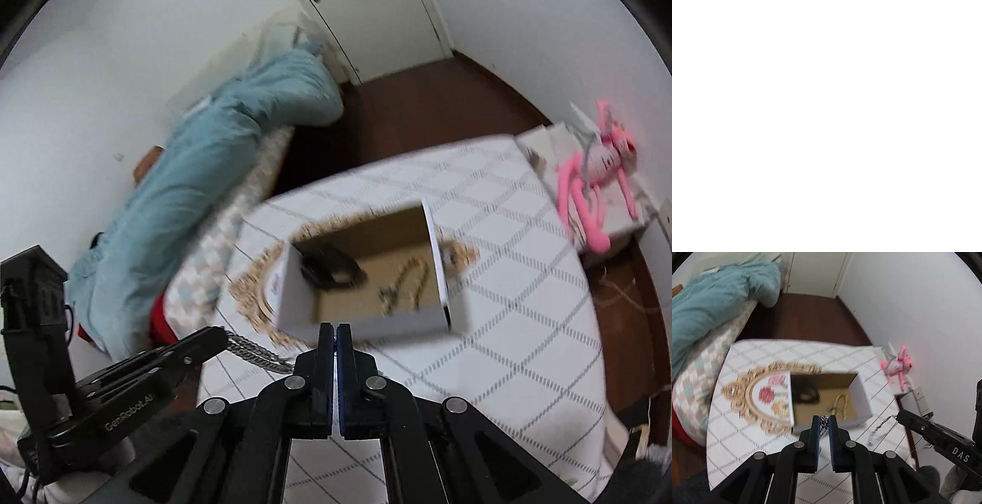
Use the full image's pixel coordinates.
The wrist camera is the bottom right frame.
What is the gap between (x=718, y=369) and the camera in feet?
1.01

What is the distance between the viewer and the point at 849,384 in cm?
36.3

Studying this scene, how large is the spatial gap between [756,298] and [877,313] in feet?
3.54

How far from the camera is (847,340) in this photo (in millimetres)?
1314

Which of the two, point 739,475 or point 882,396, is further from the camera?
point 882,396

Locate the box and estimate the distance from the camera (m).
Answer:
[861, 389], 0.314 m

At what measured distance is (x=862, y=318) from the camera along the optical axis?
1.40 meters

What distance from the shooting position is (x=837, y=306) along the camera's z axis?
183.5 centimetres

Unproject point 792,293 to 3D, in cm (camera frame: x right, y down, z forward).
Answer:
(-56.8, -143.5, 180.3)

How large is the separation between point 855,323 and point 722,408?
64.09 inches

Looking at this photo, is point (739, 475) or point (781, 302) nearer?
point (739, 475)

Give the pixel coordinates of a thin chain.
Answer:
(879, 426)

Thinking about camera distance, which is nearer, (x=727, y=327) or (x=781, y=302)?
(x=727, y=327)

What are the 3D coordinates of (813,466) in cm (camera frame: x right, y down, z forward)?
(-0.8, 5.3, 6.5)

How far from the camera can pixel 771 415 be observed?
0.900ft

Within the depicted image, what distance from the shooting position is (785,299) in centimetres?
159.9

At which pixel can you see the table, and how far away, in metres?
(741, 436), 0.222 metres

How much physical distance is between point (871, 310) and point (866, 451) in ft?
4.76

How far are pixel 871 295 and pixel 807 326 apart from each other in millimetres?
785

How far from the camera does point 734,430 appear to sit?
223mm

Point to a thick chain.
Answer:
[823,425]
